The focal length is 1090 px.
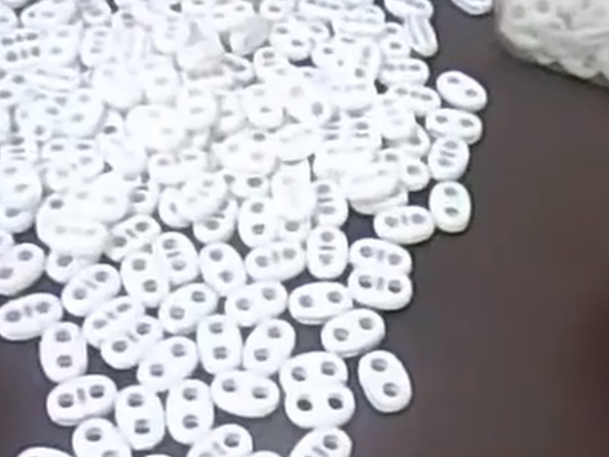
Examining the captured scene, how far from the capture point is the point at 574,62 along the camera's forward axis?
0.46m

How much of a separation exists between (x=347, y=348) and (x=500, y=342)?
14.6cm

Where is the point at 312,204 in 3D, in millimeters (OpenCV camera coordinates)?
(3, -9, 406)

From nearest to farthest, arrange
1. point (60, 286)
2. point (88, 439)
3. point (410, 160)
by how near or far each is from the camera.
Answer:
point (88, 439) → point (60, 286) → point (410, 160)

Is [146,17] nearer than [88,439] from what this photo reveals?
No

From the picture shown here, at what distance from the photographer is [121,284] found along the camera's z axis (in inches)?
14.93

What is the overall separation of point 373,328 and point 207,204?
0.08 meters

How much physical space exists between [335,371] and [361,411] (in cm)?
1.6

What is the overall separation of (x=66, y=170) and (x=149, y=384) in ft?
0.31

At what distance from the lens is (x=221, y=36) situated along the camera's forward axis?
45.5 centimetres

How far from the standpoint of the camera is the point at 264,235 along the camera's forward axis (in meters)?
0.40

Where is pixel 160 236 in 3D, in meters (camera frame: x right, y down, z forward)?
(-0.052, 0.003, 0.393)

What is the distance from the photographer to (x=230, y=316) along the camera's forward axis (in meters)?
0.37

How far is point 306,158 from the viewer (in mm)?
418

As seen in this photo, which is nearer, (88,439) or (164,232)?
(88,439)

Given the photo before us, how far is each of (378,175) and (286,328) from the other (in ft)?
0.26

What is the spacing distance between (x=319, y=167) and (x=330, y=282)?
2.07 inches

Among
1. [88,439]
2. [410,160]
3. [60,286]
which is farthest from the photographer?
[410,160]

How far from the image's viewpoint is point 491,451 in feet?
1.64

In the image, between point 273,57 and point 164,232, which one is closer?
point 164,232

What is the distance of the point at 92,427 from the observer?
0.34 metres

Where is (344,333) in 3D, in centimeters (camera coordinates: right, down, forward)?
(1.3, 3.6, 37.2)

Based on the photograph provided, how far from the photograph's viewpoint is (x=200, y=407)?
1.152ft
